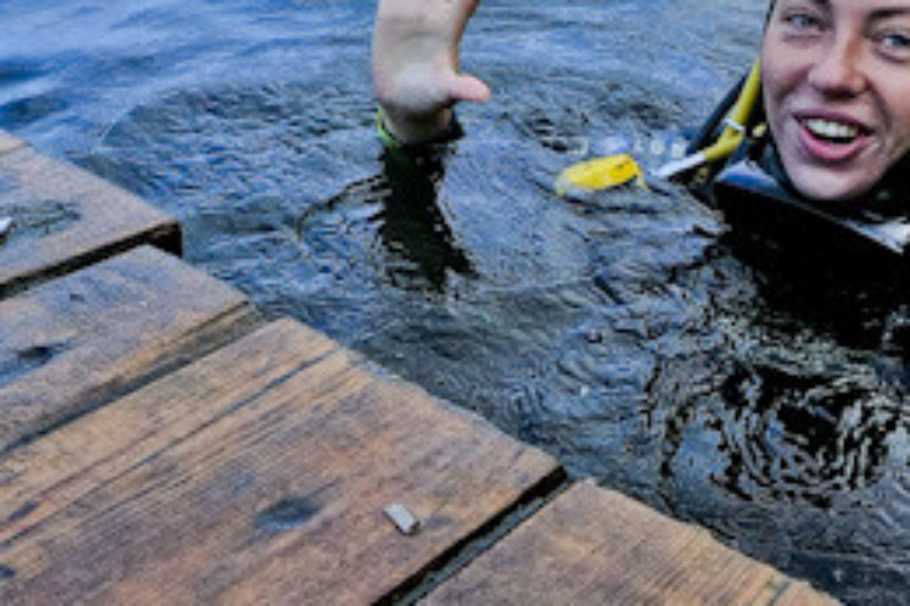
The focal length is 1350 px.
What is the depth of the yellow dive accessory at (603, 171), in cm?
113.4
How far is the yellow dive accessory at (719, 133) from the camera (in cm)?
107.2
